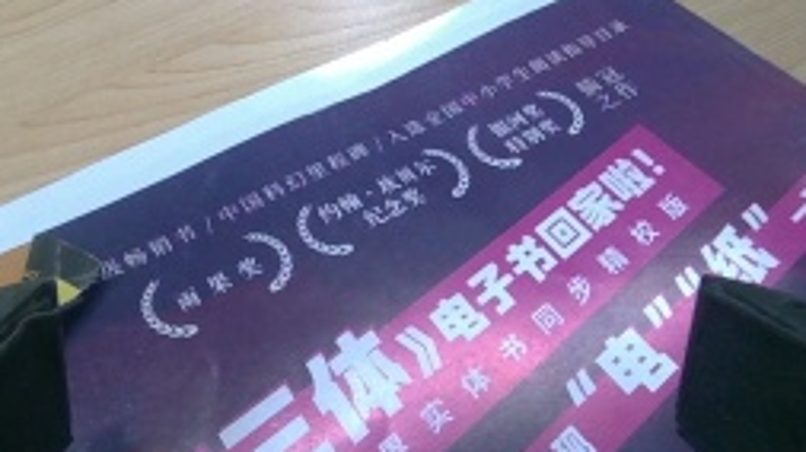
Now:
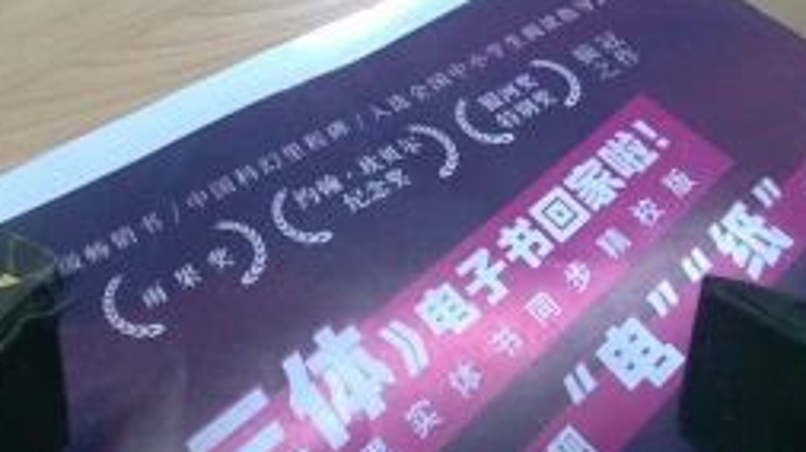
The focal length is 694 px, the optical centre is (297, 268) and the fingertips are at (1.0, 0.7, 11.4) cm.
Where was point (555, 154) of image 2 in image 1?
[560, 178]
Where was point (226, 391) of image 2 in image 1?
[255, 388]
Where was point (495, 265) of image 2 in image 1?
[503, 278]
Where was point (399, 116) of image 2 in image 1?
[415, 140]
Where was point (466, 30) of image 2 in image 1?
[478, 62]
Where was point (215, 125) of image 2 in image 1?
[243, 145]
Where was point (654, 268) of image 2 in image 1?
[650, 284]
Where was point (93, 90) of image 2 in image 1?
[126, 111]
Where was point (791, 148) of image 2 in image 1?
[777, 176]
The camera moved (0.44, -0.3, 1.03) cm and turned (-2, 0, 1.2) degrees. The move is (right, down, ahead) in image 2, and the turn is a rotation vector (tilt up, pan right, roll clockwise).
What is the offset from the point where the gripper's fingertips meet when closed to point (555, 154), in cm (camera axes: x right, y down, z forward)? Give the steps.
In image 1: (560, 178)
Lens distortion: small
Corrected for the turn = (560, 178) rotated by (2, 0, -1.2) degrees = (559, 148)
Parallax in y = 148 - 154 = -6 px, too small to triangulate
Depth by eye ~ 13.7 cm
Right of the camera = (x - centre x) * depth / focal length = (555 - 297) * 13.7 / 694 = 5.1 cm
Down from the camera = (y - centre y) * depth / focal length = (154 - 268) * 13.7 / 694 = -2.3 cm
From the fingertips = (right, down, depth) - fingertips = (5.1, -2.3, 13.7) - (1.0, 0.7, 11.4) = (4.1, -3.0, 2.3) cm
Is that point where the fingertips would close? no
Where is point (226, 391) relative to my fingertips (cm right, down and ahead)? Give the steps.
In image 1: (255, 388)
Lens distortion: small
Corrected for the turn = (255, 388) rotated by (2, 0, -1.2) degrees = (257, 364)
Parallax in x = 257 - 226 = 31 px
Pixels from centre = 257 - 297 = -40 px
Depth = (focal length * move right - pixels from centre * move ahead) / parallax = (694 * 0.44 - (-40) * 1.03) / 31 = (305.36 - (-41.2)) / 31 = 346.56 / 31 = 11.2 cm
Right of the camera = (x - centre x) * depth / focal length = (226 - 297) * 11.2 / 694 = -1.1 cm
Down from the camera = (y - centre y) * depth / focal length = (391 - 268) * 11.2 / 694 = 2.0 cm
From the fingertips = (right, down, depth) - fingertips = (-1.1, 2.0, 11.2) - (1.0, 0.7, 11.4) = (-2.1, 1.3, -0.2) cm
Is that point where the fingertips would close? maybe
